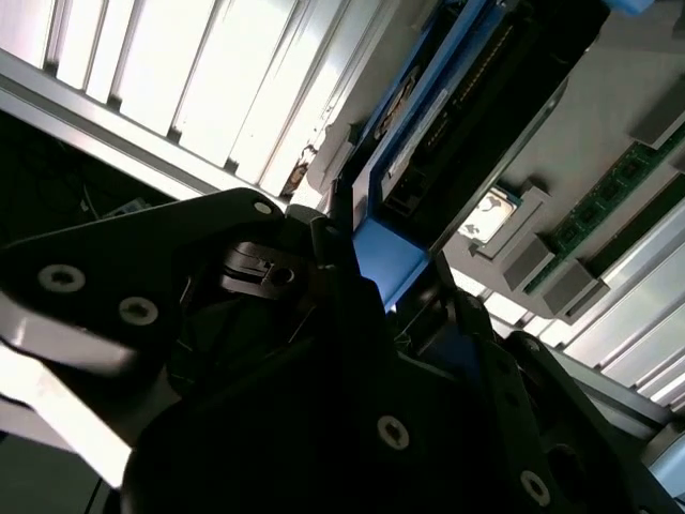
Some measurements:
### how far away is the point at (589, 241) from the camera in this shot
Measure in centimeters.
27.2cm.

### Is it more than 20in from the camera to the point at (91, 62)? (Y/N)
N.

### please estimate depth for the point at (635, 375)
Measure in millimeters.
335mm.

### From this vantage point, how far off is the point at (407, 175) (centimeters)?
12.0cm.

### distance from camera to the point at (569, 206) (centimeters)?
26.1cm.

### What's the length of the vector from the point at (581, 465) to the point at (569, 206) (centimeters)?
20.6cm.

